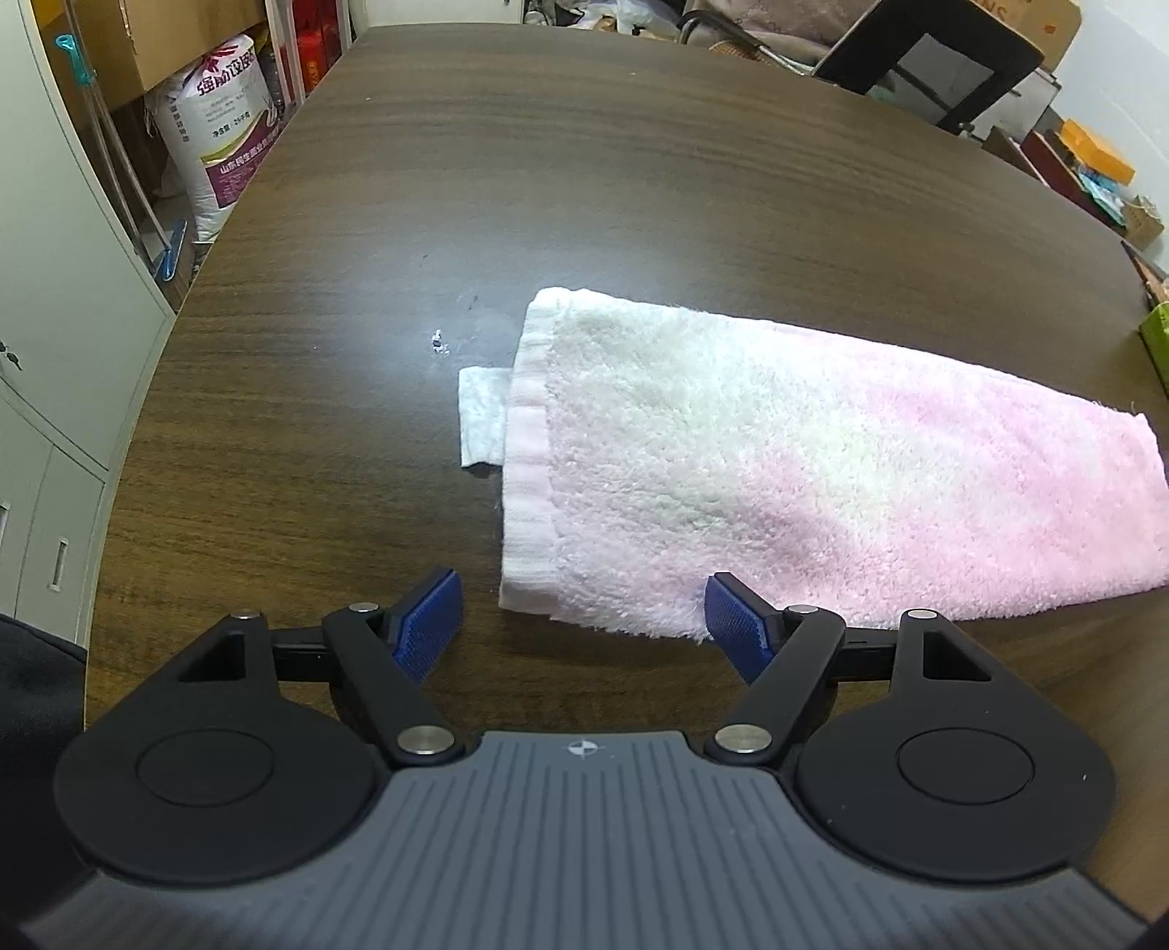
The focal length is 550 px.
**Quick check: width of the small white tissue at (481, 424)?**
17 mm.

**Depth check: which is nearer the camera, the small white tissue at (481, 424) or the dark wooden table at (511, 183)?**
The small white tissue.

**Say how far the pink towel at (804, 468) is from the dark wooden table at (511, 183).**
193 mm.

